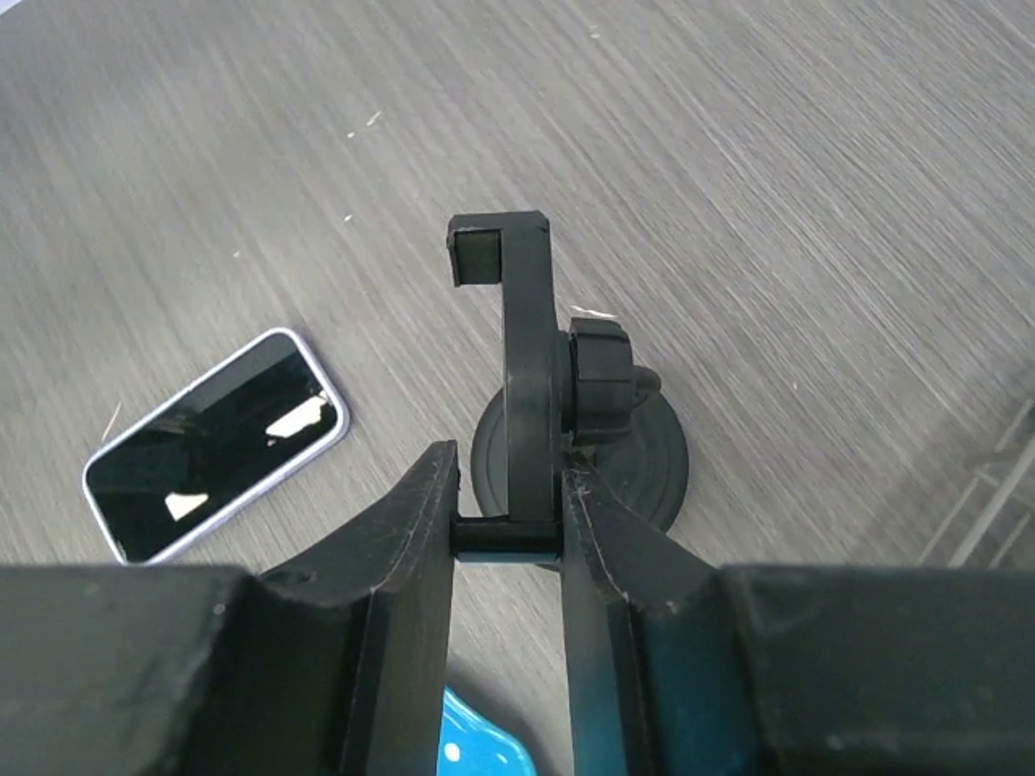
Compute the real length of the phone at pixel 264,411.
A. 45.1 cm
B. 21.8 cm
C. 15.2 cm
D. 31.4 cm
C.
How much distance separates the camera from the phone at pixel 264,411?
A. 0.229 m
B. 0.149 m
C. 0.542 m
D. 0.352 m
D.
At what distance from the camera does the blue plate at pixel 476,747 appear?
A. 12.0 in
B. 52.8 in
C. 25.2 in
A.
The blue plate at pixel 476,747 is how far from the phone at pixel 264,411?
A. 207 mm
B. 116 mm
A.
